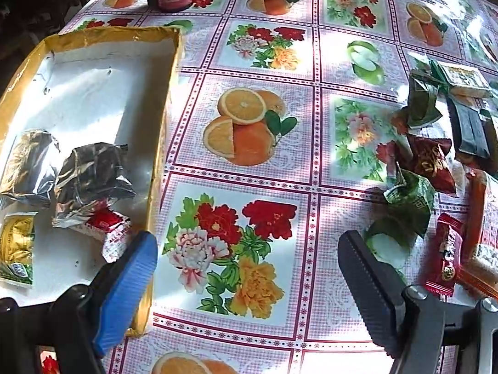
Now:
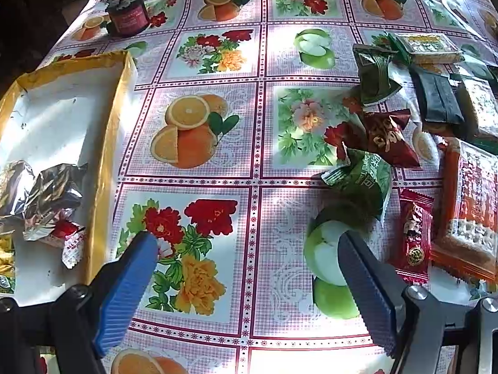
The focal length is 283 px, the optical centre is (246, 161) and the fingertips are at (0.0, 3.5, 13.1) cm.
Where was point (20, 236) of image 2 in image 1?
[46, 220]
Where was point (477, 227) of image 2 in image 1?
[493, 252]
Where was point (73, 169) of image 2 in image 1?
[117, 151]
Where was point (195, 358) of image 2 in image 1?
[247, 361]
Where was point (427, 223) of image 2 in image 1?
[458, 245]
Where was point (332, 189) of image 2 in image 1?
[386, 206]
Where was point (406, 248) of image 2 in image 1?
[441, 265]
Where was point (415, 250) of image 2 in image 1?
[449, 268]
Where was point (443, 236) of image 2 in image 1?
[469, 258]
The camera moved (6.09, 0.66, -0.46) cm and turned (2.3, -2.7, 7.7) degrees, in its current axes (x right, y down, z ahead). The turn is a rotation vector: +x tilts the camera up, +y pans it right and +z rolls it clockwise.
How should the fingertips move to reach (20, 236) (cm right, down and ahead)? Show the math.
In image 1: (46, 220)
Lens distortion: too large to triangulate
Depth by eye: about 19.9 cm
Right of the camera: about -21.6 cm
Down from the camera: about 7.1 cm
From the fingertips = (right, down, depth) - fingertips = (-21.6, 7.1, 19.9) - (0.0, 3.5, 13.1) = (-21.6, 3.6, 6.8) cm
Between the fingers? no
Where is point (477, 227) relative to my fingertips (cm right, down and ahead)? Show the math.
In image 1: (493, 252)
Lens distortion: too large to triangulate
Depth by eye: about 16.0 cm
Right of the camera: about 17.7 cm
Down from the camera: about 5.0 cm
From the fingertips = (right, down, depth) - fingertips = (17.7, 5.0, 16.0) - (0.0, 3.5, 13.1) = (17.7, 1.5, 2.9) cm
Between the fingers? no
